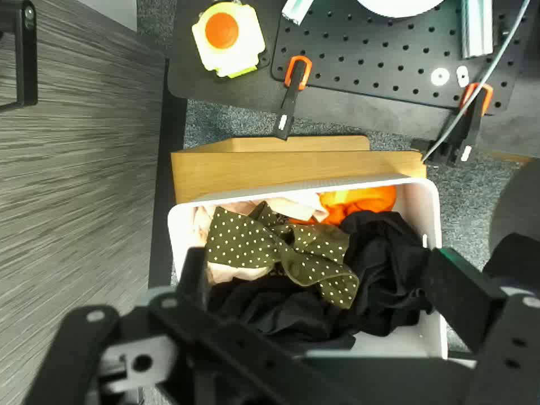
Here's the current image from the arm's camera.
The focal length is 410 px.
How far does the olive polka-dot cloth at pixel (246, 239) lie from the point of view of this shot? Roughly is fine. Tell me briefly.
The z-distance from the camera to the olive polka-dot cloth at pixel (246, 239) is 24 in.
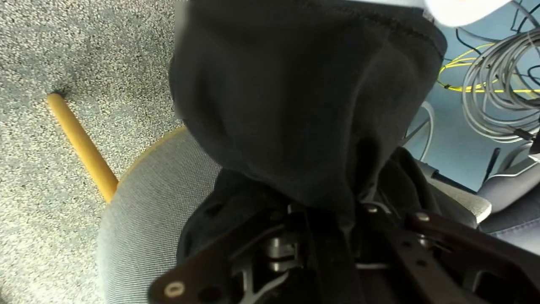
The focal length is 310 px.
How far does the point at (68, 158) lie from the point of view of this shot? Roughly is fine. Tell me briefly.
The z-distance from the camera to the point at (68, 158) is 32 in.
